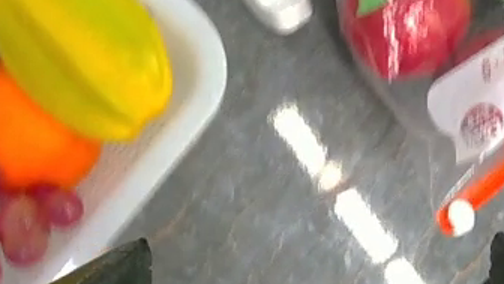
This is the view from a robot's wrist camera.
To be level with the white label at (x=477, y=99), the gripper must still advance 15 centimetres.
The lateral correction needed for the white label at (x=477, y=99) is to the right.
